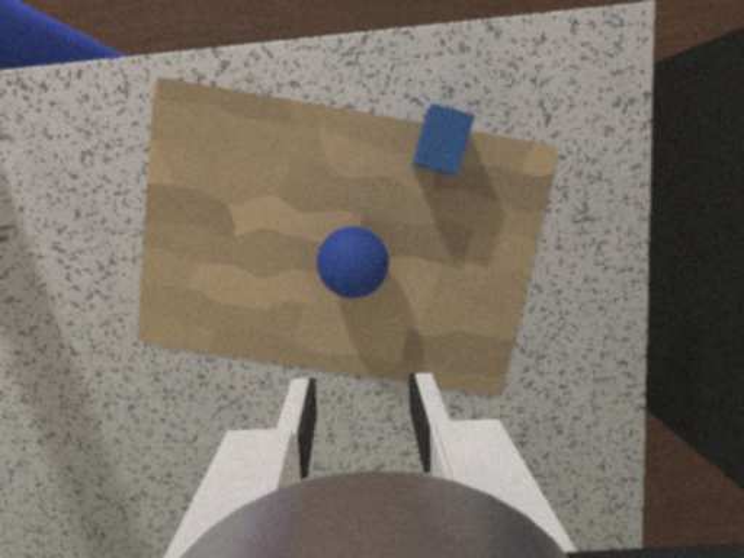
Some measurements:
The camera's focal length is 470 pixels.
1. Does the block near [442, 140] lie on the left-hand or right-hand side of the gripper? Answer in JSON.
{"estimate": "right"}
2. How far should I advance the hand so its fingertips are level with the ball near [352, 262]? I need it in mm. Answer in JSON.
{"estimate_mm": 254}
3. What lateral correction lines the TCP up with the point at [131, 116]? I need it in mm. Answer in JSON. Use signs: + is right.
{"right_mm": -211}
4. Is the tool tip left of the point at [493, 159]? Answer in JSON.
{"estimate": true}
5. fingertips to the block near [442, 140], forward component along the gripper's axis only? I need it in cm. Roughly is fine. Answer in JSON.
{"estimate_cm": 27}
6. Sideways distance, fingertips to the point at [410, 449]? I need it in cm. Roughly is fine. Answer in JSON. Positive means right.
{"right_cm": 6}
